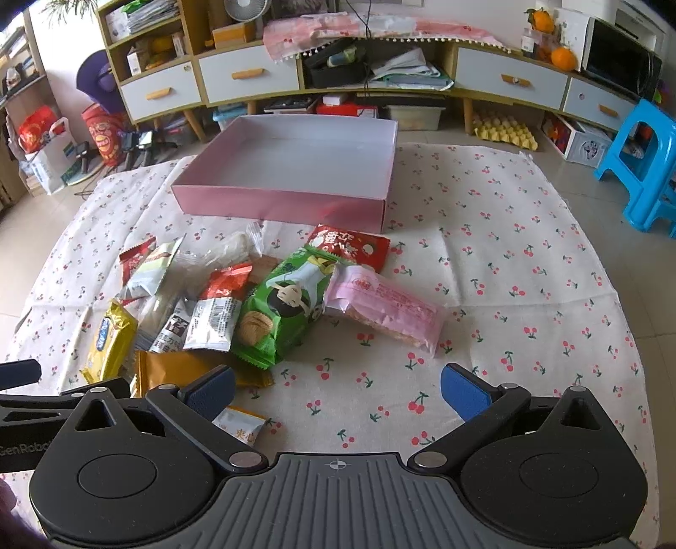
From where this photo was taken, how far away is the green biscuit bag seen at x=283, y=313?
221 millimeters
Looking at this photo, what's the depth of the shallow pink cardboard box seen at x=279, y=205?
316 millimeters
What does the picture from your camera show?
It shows a pile of packaged snacks and an empty pink box on a table with a cherry-print cloth, with your black gripper parts in the foreground.
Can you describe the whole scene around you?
You are facing a table covered with a white cloth printed with small red cherries, where assorted snack packets lie in front of an open pink box. Behind it is a low wooden unit with white drawers, with a microwave on the right and items stored underneath. A blue plastic stool stands on the tiled floor to the right, and bags and other household items are on the left.
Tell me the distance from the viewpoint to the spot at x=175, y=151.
1151 millimeters
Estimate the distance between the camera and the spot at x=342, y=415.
215 millimeters
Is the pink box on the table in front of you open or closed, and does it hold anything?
Open and empty
